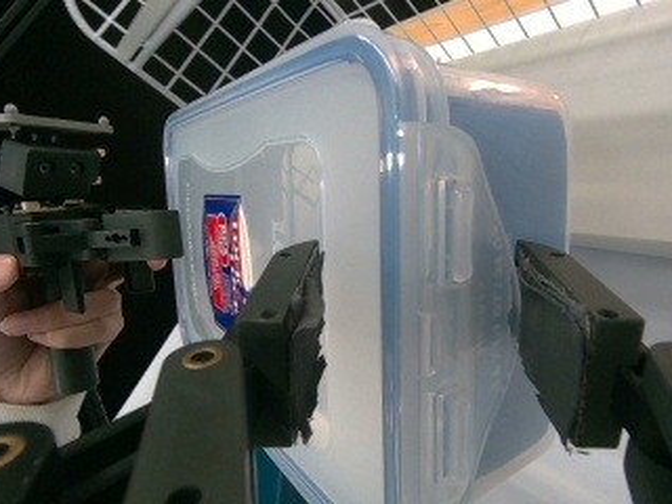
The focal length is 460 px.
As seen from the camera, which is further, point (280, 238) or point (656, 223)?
point (656, 223)

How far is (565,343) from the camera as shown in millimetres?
75

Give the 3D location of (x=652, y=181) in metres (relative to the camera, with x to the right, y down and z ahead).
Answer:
(0.140, -0.031, 0.189)

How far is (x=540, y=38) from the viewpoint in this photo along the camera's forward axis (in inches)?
11.74

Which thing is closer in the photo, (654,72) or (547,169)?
(547,169)

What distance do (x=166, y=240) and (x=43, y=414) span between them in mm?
185

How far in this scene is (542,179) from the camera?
108mm

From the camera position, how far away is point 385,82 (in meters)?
0.079

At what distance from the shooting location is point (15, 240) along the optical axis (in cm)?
23.0

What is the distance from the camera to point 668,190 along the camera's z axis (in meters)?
0.181

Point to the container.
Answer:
[282,127]

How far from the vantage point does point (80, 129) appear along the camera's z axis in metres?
0.291

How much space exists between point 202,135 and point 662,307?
0.211m

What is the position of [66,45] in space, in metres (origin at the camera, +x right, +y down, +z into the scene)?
(-0.558, -0.431, 1.000)

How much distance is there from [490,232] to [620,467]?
0.130 m

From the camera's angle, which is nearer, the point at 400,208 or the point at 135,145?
the point at 400,208

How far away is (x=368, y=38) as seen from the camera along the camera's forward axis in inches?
3.24

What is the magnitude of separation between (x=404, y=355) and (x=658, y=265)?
6.35 inches
